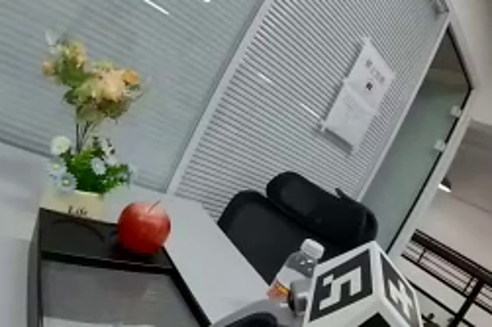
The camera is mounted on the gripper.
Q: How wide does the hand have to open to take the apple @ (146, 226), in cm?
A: 7.9 centimeters
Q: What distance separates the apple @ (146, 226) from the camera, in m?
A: 0.411 meters
